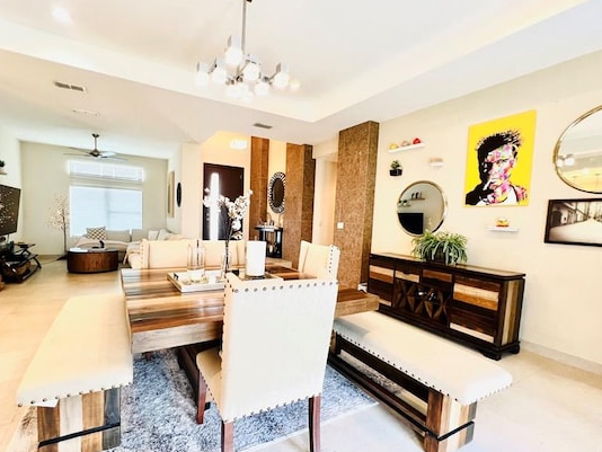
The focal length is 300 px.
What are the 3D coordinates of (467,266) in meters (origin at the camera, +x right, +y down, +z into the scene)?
(1.73, 0.44, 3.24)

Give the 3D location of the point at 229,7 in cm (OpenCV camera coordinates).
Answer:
(-60, -176, 246)

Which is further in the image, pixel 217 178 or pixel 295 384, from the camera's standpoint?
pixel 217 178

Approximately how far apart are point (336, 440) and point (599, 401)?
1.96 metres

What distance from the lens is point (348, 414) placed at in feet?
6.07

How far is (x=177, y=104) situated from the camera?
3812 mm

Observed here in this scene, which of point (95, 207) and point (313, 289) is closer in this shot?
point (313, 289)

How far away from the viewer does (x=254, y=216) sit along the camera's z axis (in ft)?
27.7

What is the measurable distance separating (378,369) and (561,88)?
2.97 m

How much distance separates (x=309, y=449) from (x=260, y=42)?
3319 mm

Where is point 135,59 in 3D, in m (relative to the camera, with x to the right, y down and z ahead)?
(-1.80, -1.79, 3.16)

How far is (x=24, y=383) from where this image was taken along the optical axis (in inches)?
43.6

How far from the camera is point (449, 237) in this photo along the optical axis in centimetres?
341

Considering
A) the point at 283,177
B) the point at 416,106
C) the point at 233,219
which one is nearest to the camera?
the point at 233,219

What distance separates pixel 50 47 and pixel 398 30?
10.8 ft

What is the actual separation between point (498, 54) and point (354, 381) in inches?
116

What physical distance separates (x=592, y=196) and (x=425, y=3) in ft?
6.87

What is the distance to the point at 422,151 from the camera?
4.06m

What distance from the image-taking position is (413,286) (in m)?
3.47

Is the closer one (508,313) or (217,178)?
(508,313)

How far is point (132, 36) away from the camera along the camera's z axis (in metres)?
2.81

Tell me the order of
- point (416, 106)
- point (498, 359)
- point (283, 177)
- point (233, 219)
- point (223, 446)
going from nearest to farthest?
point (223, 446) < point (233, 219) < point (498, 359) < point (416, 106) < point (283, 177)

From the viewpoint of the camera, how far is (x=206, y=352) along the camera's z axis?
5.32ft
